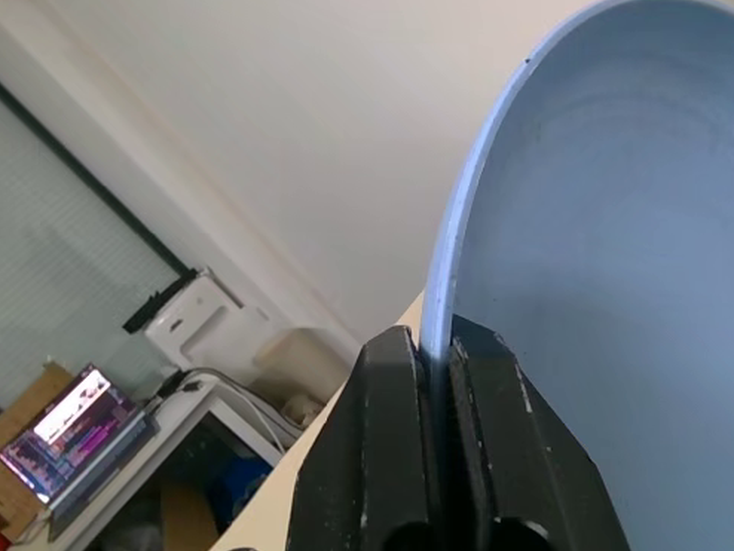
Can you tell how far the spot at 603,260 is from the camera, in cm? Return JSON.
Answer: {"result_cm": 14.2}
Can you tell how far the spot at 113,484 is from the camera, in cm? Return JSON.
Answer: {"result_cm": 128.3}
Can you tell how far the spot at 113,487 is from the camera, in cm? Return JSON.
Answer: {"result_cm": 126.7}
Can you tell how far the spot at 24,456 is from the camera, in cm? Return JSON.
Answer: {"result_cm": 145.4}
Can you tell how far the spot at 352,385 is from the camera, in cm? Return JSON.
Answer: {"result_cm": 7.4}
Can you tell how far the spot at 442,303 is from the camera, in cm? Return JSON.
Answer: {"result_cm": 8.4}
